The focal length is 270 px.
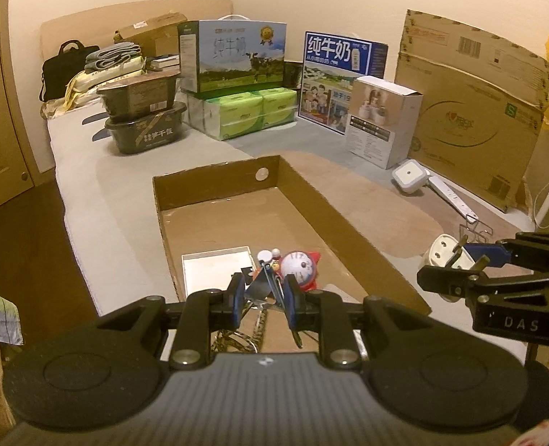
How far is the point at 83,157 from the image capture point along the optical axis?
0.541 metres

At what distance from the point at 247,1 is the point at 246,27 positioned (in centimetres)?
136.3

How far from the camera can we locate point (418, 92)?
1.668ft

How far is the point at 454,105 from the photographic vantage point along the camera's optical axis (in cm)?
48.3

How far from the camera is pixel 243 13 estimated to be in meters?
1.476

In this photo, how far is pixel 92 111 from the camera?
79.8 cm

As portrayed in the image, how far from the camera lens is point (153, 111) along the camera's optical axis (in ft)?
1.760

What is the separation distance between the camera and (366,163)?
0.590m

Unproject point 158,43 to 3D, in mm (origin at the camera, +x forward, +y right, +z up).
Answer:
(1042, -582, 903)

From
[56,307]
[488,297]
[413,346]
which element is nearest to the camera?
[413,346]

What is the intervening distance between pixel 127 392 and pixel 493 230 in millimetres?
634

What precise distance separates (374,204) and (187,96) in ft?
1.728

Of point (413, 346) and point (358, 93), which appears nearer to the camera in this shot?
point (413, 346)

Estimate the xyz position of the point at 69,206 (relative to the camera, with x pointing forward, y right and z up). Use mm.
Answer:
(404, -390, 28)

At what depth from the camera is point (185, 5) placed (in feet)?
4.061

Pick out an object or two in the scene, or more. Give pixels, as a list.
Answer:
- small metal clip (260,290)

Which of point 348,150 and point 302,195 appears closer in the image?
point 302,195

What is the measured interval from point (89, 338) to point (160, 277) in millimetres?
274
